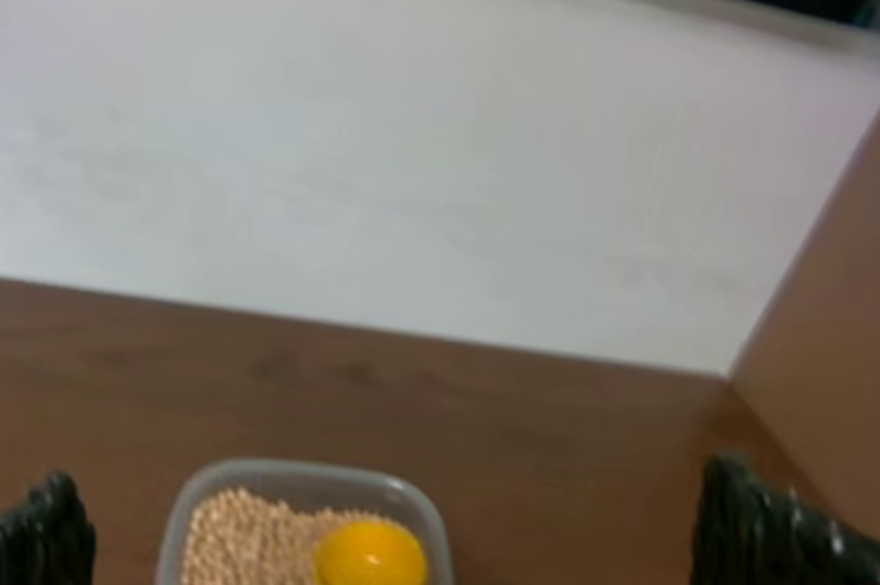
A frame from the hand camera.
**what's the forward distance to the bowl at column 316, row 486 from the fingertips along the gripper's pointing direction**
24.0 cm forward.

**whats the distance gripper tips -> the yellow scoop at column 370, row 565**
The fingertips are 28.9 cm from the yellow scoop at column 370, row 565.

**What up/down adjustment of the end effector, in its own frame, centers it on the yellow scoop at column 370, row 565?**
The up/down offset of the yellow scoop at column 370, row 565 from the tool axis, in gripper coordinates, is 21.4 cm down.

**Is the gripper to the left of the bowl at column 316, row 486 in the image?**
no

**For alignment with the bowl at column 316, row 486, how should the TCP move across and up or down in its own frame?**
To center the bowl at column 316, row 486 on the tool axis, the gripper moves 4.2 cm left and 19.3 cm down.

